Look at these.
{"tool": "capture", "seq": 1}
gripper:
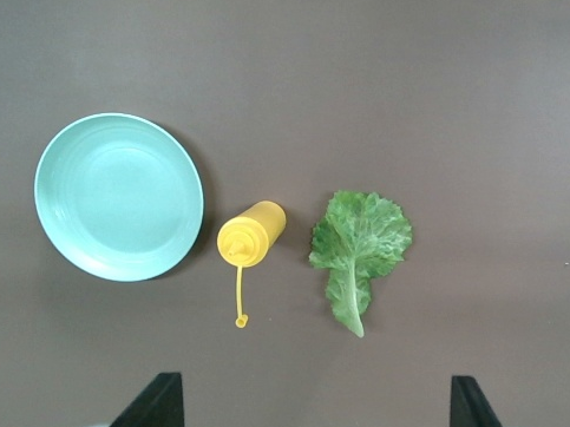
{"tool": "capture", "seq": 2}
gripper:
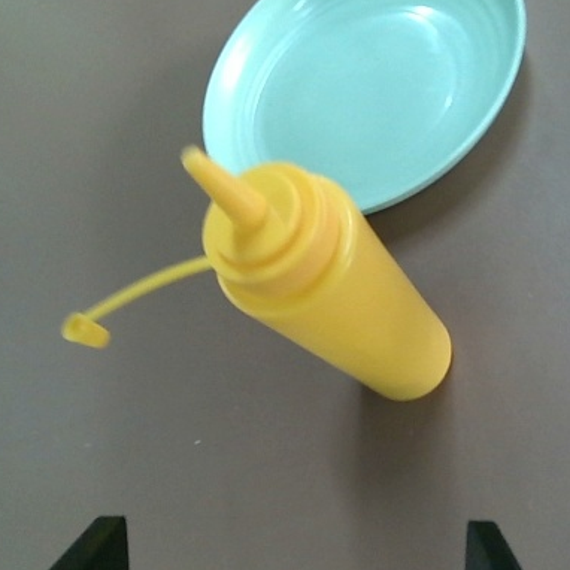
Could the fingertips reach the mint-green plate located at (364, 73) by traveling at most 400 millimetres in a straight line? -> Yes
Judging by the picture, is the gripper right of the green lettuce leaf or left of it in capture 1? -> Left
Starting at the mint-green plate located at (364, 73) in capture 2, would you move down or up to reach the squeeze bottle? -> Down
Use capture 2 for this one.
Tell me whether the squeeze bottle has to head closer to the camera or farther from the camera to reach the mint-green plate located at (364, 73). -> Farther
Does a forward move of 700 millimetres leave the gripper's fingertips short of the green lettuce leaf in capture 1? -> No
